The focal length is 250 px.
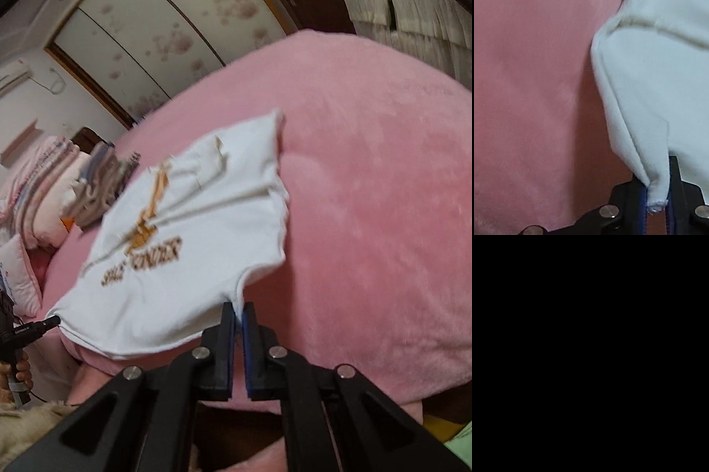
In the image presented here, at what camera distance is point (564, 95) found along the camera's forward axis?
18.0 centimetres

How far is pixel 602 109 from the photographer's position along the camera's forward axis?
0.595 ft

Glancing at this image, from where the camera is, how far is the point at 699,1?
10.07 inches

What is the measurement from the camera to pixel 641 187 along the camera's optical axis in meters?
0.10

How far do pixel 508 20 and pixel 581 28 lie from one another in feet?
0.22

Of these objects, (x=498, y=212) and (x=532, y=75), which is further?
(x=532, y=75)

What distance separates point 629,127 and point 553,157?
2.69 inches

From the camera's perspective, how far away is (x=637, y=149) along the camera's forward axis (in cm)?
10.9

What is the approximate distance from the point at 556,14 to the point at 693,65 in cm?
13.9

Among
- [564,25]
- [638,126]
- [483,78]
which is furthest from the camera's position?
[564,25]

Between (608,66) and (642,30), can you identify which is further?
(642,30)

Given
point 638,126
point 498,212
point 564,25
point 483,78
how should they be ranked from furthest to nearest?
point 564,25
point 483,78
point 498,212
point 638,126

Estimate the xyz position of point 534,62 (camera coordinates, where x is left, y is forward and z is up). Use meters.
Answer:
(0.046, 0.185, 0.041)

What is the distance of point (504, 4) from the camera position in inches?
7.90

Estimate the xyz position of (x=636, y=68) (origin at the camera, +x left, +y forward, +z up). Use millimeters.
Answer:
(-37, 200, 41)

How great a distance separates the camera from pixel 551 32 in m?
0.20

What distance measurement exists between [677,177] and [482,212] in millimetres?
125

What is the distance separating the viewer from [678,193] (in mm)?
89

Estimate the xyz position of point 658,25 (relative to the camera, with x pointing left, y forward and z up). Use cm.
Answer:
(-6.3, 22.1, 9.1)

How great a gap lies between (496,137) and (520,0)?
12.8cm

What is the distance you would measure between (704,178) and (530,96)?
0.478 ft

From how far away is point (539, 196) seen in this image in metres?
0.15
